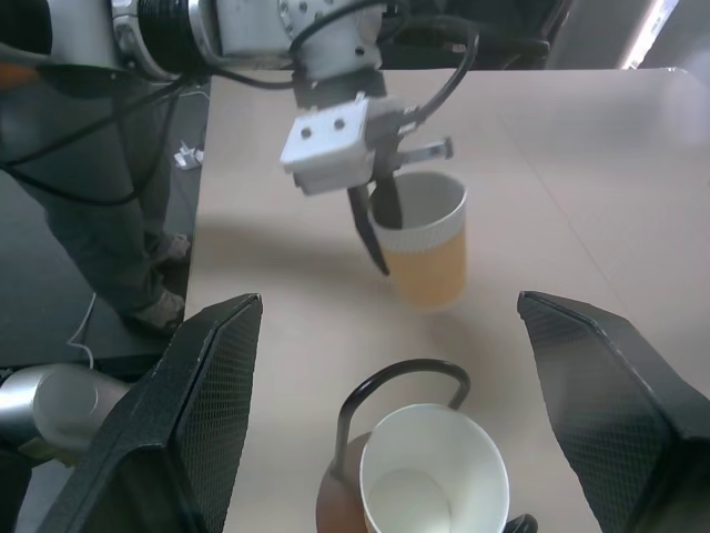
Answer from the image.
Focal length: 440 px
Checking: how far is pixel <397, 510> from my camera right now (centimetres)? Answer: 27.8 centimetres from the camera.
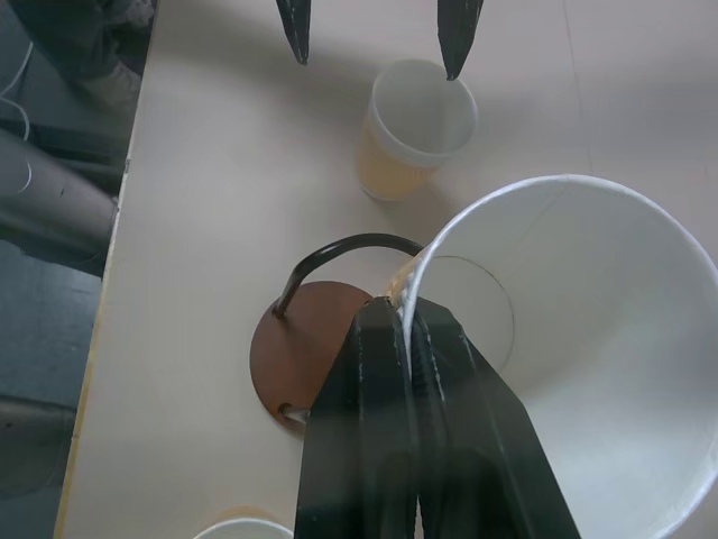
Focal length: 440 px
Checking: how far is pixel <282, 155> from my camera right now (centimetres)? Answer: 34.1 centimetres from the camera.
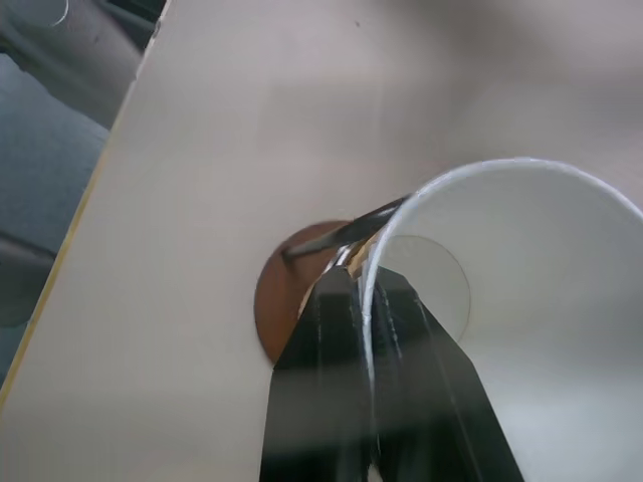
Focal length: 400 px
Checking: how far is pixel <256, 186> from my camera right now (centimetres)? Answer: 25.0 centimetres from the camera.
